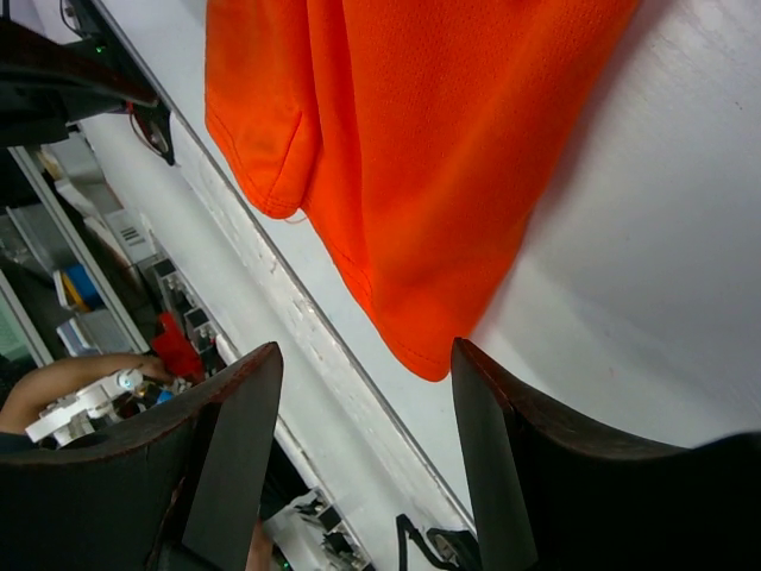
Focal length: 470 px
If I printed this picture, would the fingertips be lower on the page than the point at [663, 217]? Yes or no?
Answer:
Yes.
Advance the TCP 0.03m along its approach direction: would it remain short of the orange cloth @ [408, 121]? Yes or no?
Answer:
Yes.
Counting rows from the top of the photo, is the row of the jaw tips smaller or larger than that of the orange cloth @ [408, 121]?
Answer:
Larger.
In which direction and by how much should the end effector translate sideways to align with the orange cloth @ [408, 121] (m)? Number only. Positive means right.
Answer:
0.014
